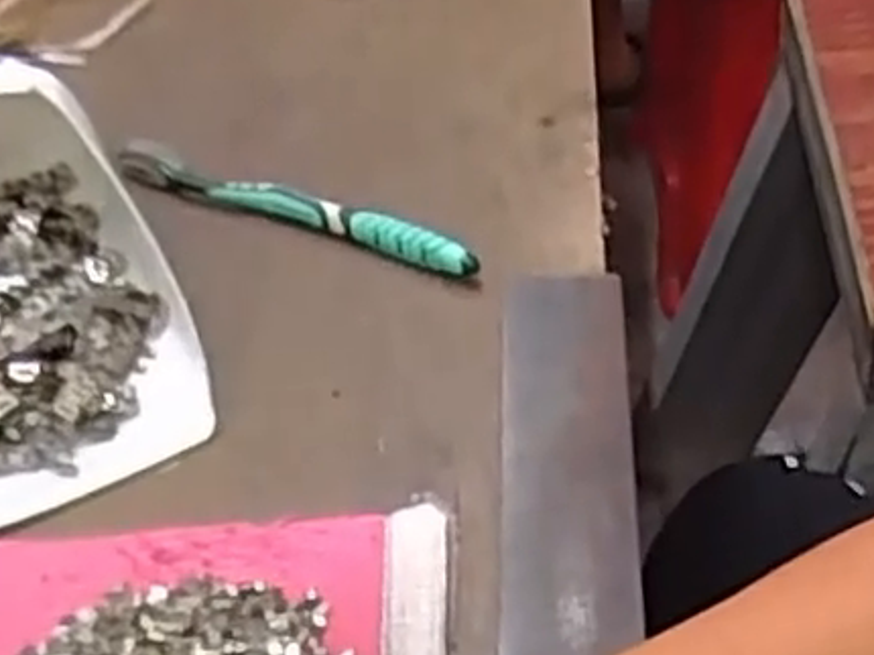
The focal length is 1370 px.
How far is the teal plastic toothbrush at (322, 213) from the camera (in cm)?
59.9
